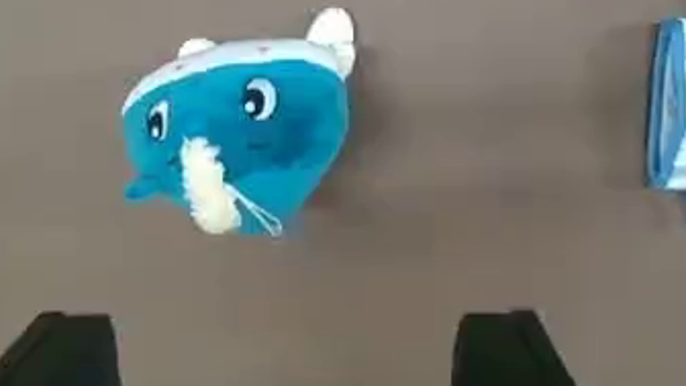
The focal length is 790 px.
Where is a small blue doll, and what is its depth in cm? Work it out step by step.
Pixel: (235, 129)
Opposite edges: (123, 121), (348, 121)
Span in pixels = 348 - 123 = 225 px
Real span ~ 13.6 cm
Distance = focal length * real span / span in pixels = 790 * 13.6 / 225 = 47.8 cm
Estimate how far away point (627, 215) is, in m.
0.622
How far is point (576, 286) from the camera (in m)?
0.633
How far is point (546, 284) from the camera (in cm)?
63.4
